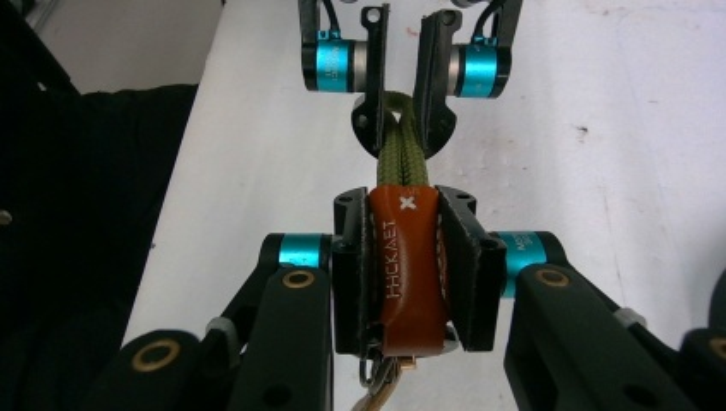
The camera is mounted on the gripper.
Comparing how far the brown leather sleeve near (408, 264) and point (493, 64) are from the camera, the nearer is the brown leather sleeve near (408, 264).
